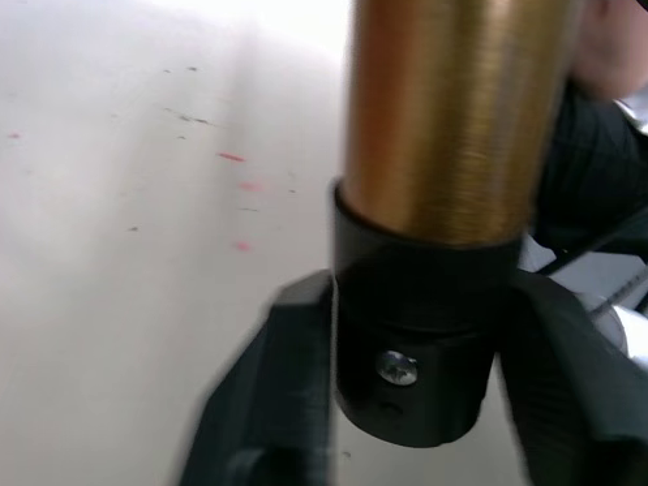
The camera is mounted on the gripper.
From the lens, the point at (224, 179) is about 8.8 in away.
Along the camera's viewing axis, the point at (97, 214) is 7.5 in out.
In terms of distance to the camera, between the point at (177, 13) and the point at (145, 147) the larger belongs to the point at (177, 13).
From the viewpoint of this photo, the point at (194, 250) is 7.6 in away.
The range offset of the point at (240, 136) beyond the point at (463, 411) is 6.2 in.
